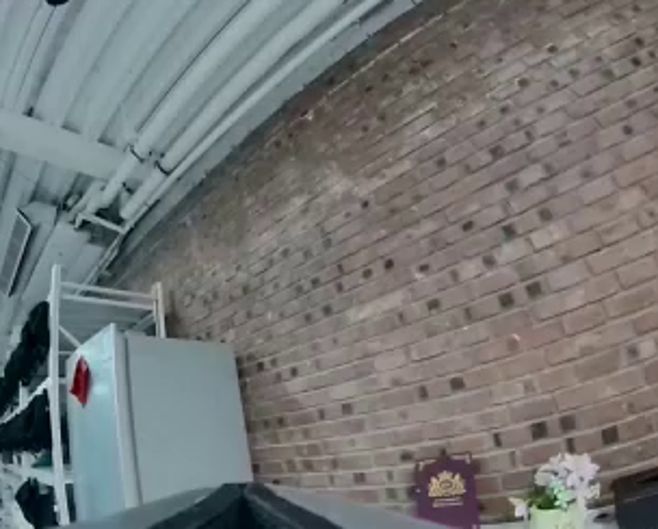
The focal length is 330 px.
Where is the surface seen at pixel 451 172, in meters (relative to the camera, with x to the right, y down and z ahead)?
(0.392, -0.295, 1.066)

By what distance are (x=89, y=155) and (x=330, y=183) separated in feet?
4.796

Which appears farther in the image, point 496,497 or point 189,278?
point 189,278

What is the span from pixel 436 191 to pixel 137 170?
1.497 m

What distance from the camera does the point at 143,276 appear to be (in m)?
1.970

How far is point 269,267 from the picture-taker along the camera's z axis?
1370mm

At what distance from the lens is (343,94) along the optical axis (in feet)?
4.529

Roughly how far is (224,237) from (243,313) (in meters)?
0.427

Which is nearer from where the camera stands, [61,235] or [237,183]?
[237,183]

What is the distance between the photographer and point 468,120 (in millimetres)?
1070

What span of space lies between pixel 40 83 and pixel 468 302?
221.4cm

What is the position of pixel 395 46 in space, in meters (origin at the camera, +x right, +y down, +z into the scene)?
(0.302, -0.890, 1.294)

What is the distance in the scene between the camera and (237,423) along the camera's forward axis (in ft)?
3.648

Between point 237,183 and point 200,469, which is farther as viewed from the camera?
point 237,183

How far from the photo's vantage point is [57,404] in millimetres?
947

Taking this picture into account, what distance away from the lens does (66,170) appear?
1760mm

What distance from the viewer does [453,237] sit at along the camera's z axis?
3.331ft

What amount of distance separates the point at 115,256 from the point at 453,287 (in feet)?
8.105

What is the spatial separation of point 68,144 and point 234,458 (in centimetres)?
192.3

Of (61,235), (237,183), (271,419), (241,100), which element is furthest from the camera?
(61,235)

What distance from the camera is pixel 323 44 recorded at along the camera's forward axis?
51.13 inches

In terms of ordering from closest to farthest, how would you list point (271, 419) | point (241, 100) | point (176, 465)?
1. point (176, 465)
2. point (271, 419)
3. point (241, 100)

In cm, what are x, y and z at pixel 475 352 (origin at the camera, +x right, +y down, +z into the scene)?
(41.7, 23.1, 89.8)
